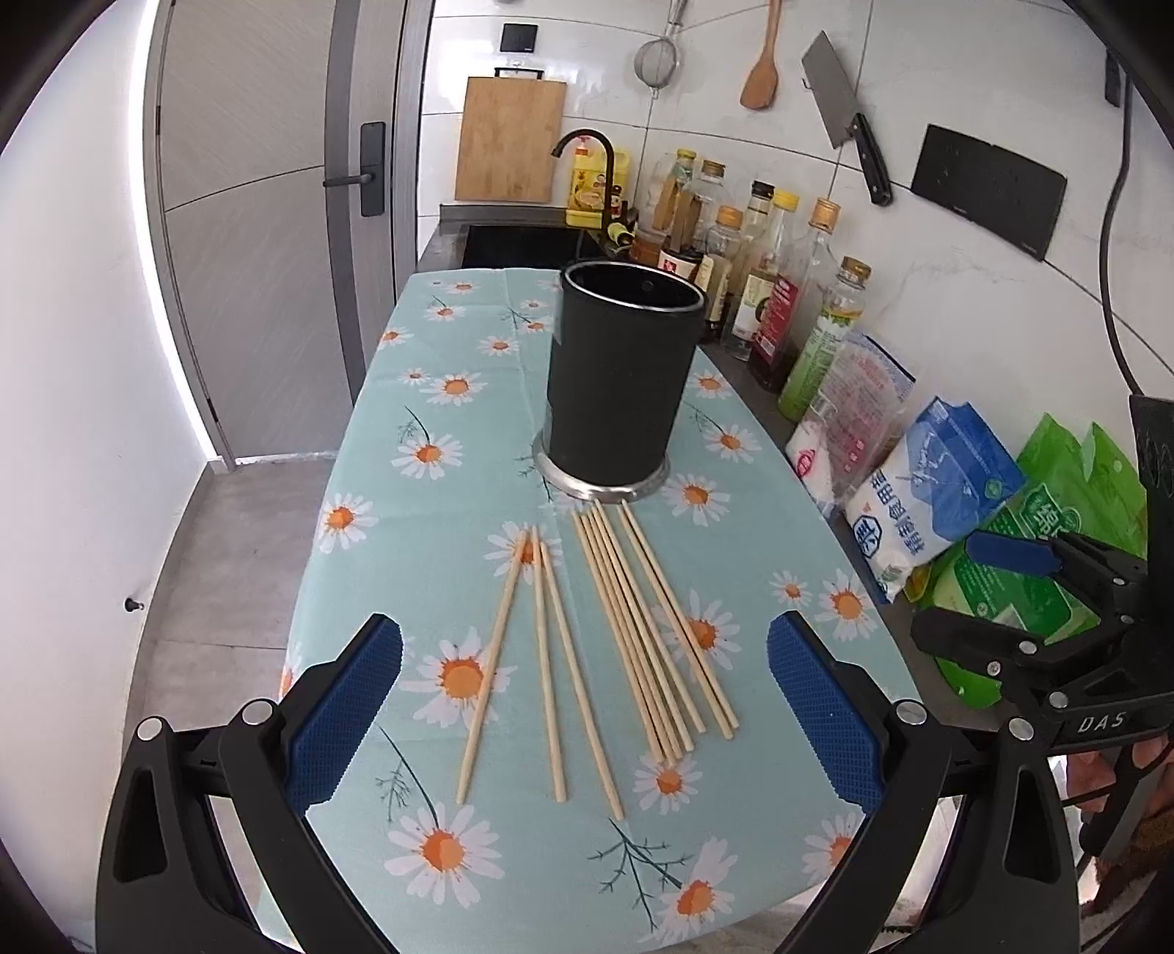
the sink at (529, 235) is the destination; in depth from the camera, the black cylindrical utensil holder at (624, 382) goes farther
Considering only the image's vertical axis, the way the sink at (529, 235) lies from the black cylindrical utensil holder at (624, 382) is up.
